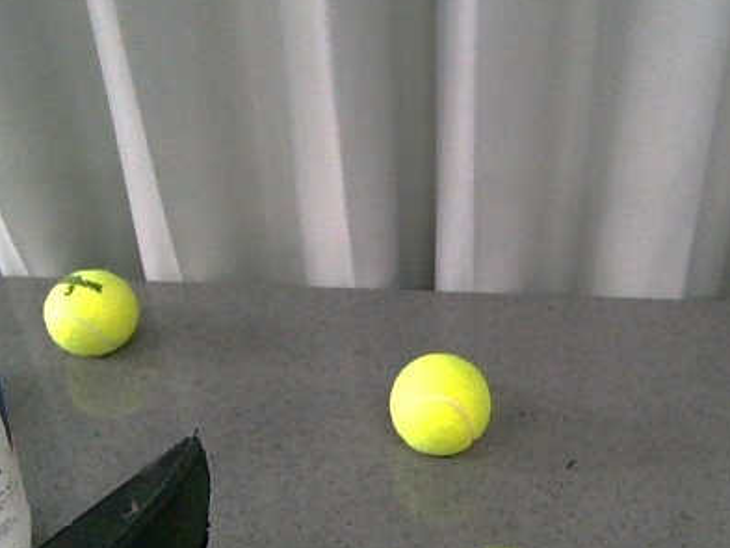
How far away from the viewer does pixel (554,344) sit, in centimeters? 62.2 centimeters
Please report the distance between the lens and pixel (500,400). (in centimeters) 55.5 centimeters
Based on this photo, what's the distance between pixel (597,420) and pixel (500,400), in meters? 0.074 meters
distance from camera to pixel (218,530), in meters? 0.454 meters
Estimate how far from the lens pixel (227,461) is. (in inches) 20.1 inches
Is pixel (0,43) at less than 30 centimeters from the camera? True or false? false
